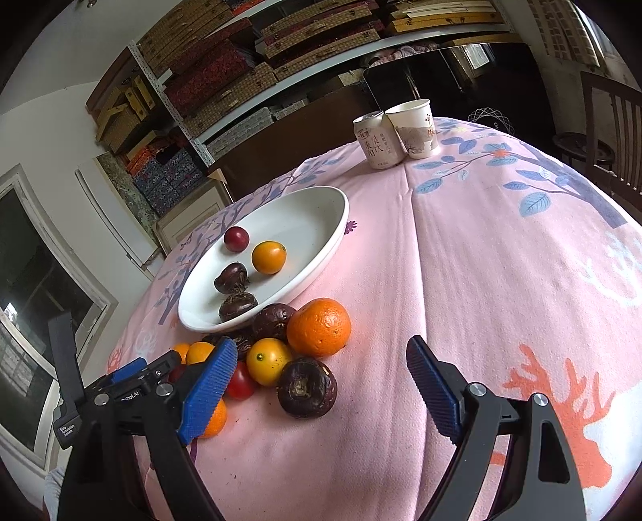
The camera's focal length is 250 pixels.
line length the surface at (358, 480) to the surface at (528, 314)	14 centimetres
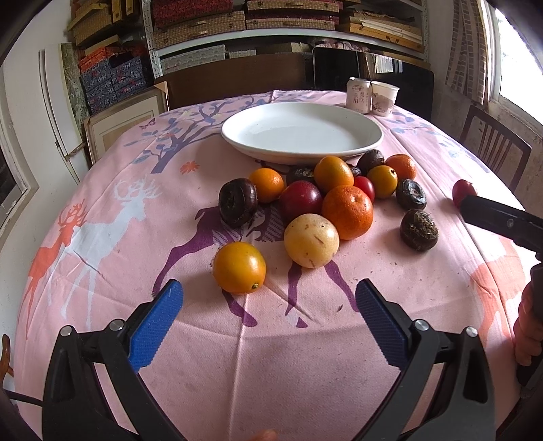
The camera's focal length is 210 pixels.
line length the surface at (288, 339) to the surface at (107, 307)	16 centimetres
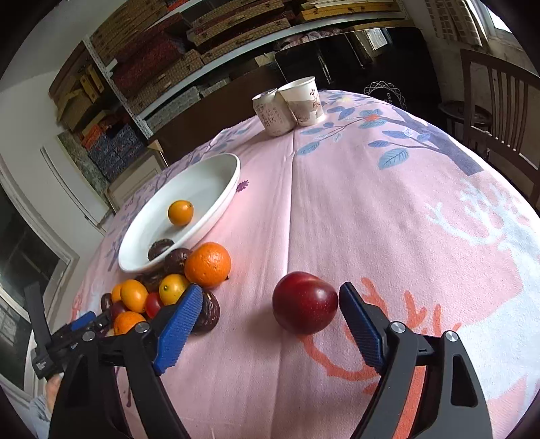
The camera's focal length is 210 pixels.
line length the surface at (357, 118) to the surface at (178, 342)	34 centimetres
